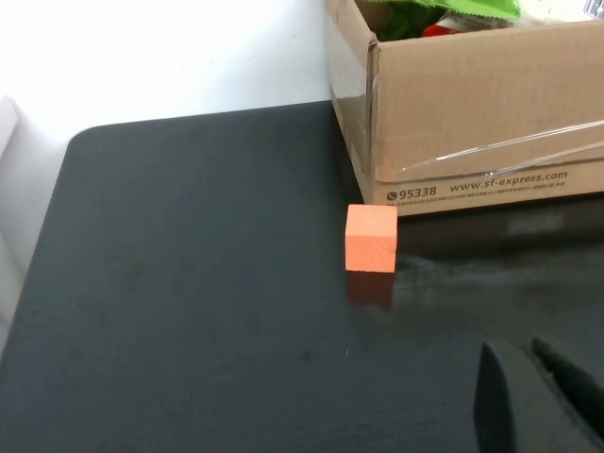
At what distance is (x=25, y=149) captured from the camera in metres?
0.631

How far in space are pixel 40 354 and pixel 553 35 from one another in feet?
1.310

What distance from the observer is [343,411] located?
1.117 ft

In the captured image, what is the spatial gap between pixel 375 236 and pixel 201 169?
8.33 inches

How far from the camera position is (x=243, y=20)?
0.566 metres

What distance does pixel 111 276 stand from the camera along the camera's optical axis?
1.446 ft

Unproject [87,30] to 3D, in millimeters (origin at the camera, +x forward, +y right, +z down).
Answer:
(557, -204, -197)

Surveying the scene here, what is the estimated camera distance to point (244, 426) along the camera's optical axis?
0.338 metres

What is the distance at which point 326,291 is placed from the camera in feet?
1.358

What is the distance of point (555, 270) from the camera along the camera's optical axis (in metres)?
0.417

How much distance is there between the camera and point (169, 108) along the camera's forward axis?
0.617m

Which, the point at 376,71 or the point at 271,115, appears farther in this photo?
the point at 271,115

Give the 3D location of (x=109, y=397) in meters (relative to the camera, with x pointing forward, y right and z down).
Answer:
(0.359, -0.118, 0.102)

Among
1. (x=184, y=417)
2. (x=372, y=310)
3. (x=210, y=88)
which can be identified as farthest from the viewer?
(x=210, y=88)

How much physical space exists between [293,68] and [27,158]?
31.1 cm

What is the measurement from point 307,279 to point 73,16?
0.349 m

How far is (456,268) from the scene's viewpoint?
1.391ft

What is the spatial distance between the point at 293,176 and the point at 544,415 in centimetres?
45.0

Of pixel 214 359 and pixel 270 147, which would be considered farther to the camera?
pixel 270 147

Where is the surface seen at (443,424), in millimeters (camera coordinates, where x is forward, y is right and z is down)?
(331, 83, 110)

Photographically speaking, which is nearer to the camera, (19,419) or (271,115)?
(19,419)

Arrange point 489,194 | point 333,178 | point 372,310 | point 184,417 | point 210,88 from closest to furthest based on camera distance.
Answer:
point 184,417, point 372,310, point 489,194, point 333,178, point 210,88

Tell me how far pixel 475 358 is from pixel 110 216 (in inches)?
12.58
